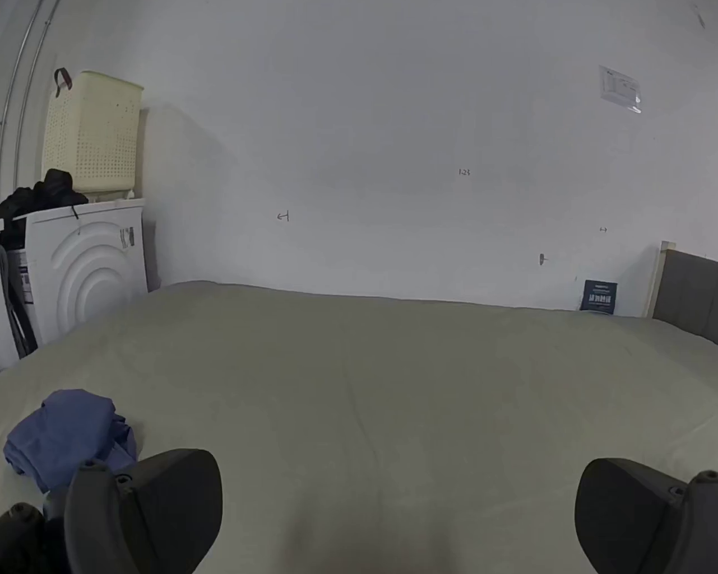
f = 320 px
### depth from camera for the surface at (x=295, y=266)
a: 119.9 cm
b: 318.1 cm
c: 73.6 cm
d: 195.3 cm
a

### Calculate the distance from the surface at (x=353, y=318) to the surface at (x=295, y=266).
a: 60.4 cm
b: 43.1 cm
c: 118.5 cm
d: 84.6 cm
b

### Check whether the distance from the camera to the surface at (x=194, y=315) is below 40 cm.
a: Yes
b: No
b

### How much distance separates the camera from the surface at (x=239, y=159)?
a: 180.6 cm
b: 113.2 cm
b

### Which of the surface at (x=353, y=318) and the surface at (x=480, y=400) is at the greater distance from the camera?
a: the surface at (x=353, y=318)
b: the surface at (x=480, y=400)
a

